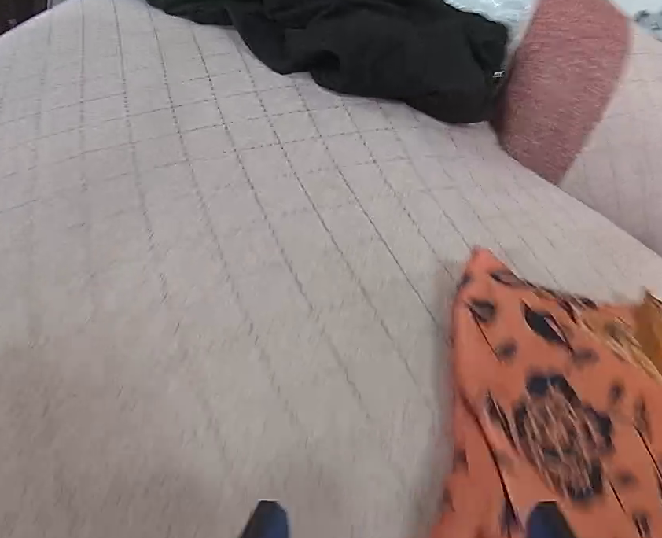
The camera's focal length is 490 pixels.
**Please report the distance between the lens and the black garment near (343,27). Reply in plain English.**
That's 15.4 in.

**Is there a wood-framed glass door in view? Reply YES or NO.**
NO.

**Going by depth from the camera, is the spot at pixel (145,152) the nearer one relative to the spot at pixel (495,442)? Reply YES or NO.**
NO.

**Where in the image do you see the quilted bed, and how far from the camera (in inches)?**
(92,318), 8.1 in

